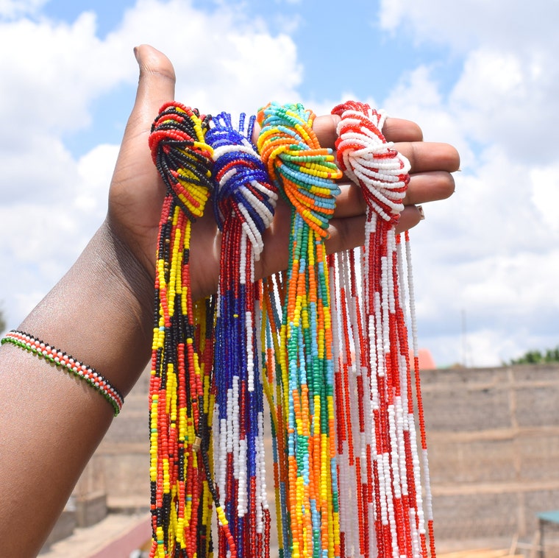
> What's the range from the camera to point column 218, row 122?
It's 51.9 centimeters away.
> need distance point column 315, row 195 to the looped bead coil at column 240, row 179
Close to 3.7 centimeters.
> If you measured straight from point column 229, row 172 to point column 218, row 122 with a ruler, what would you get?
Just about 3.7 centimeters.
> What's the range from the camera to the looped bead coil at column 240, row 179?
It's about 49.5 centimeters away.
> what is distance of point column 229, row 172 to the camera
Estimated at 49.4 centimeters.
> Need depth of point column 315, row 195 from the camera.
It's roughly 49.6 centimeters from the lens.
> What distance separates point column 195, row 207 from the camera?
It's about 50.2 centimeters away.
